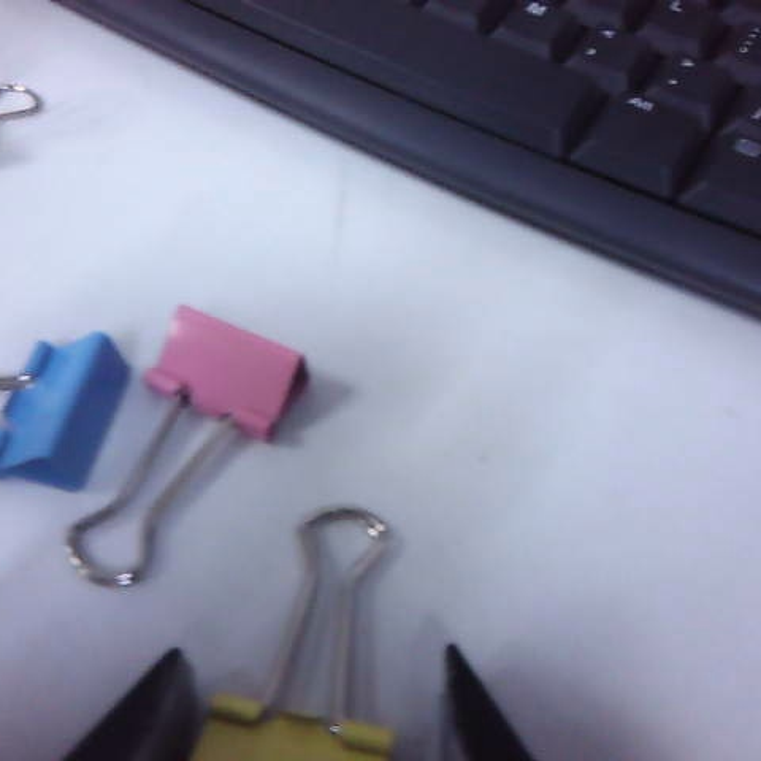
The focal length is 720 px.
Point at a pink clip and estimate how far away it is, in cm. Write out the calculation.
Pixel: (225, 373)
Opposite edges: (164, 343), (291, 402)
Size in the image = sqrt((291 - 164)**2 + (402 - 343)**2) = 140 px
Physical size ~ 2.5 cm
Distance = focal length * physical size / size in the image = 720 * 2.5 / 140 = 12.9 cm
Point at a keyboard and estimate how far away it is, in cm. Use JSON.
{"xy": [634, 111], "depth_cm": 15.3}
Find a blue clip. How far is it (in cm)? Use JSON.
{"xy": [53, 406], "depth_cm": 12.1}
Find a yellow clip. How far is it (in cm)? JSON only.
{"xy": [294, 738], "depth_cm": 9.8}
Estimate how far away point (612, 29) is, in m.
0.167
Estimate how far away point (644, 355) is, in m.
0.146
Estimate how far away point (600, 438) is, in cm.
13.4
